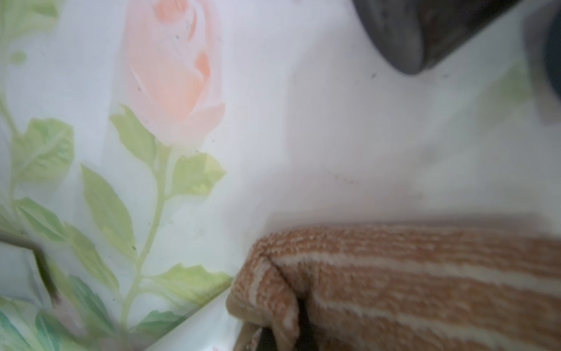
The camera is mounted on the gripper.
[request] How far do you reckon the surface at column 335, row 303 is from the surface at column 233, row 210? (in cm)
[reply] Approximately 5.0 centimeters.
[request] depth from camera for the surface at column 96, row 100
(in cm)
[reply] 9.4 centimeters, roughly.
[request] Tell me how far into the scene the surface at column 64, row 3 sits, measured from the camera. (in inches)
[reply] I'd estimate 3.3 inches.
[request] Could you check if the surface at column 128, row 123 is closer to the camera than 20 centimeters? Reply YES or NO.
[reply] YES
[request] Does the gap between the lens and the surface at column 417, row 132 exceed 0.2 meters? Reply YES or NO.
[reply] NO
